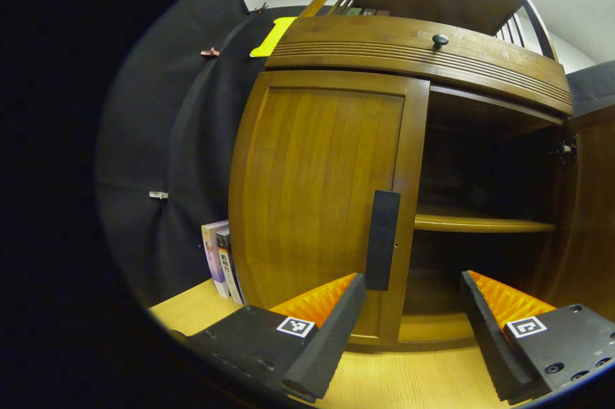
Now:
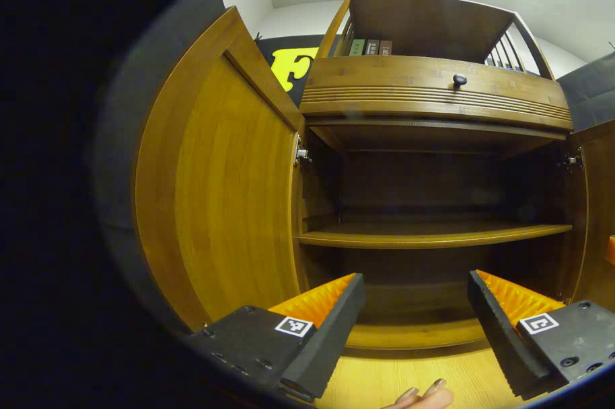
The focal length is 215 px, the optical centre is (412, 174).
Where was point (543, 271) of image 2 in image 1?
[517, 274]
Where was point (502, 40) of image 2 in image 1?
[509, 23]
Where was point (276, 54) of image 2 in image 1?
[277, 21]
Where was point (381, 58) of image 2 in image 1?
[361, 17]
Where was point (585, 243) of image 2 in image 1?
[570, 249]
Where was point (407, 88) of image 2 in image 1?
[379, 45]
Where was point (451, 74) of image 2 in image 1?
[432, 35]
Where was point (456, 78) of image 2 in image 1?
[437, 38]
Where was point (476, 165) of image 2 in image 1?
[461, 147]
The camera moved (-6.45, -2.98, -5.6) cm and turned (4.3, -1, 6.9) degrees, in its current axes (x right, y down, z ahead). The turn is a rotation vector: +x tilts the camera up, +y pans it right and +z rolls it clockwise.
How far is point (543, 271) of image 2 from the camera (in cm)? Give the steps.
Same point in image 1: (517, 274)
Lens distortion: too large to triangulate
Estimated depth: about 44.7 cm
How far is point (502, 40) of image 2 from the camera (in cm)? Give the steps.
Same point in image 1: (509, 23)
Lens distortion: too large to triangulate
Estimated depth: about 65.9 cm
